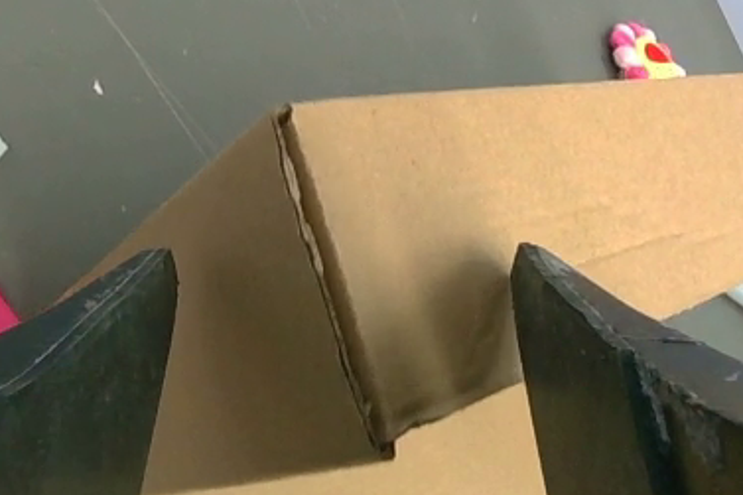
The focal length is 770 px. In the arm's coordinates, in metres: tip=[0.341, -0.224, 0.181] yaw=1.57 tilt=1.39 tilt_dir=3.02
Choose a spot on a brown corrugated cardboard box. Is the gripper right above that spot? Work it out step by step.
Brown corrugated cardboard box: at (349, 235)
Where the gripper would land: (340, 266)
Error right in the image ≈ -0.009 m
Error up in the image ≈ -0.001 m
Image right, in the arm's axes = (cos(yaw), sin(yaw)) = (cos(1.57), sin(1.57)) = (0.001, 1.000)
Image up, in the arm's axes = (-sin(yaw), cos(yaw)) = (-1.000, 0.001)
Move = error right × image right + error up × image up = -0.009 × (0.001, 1.000) + (-0.001) × (-1.000, 0.001) = (0.001, -0.009) m
Goal = tip + move = (0.341, -0.224) + (0.001, -0.009) = (0.342, -0.233) m
Length of the move = √(0.001² + (-0.009)²) = 0.009 m
Lined up (within 0.02 m)? 0.009 < 0.02, so yes
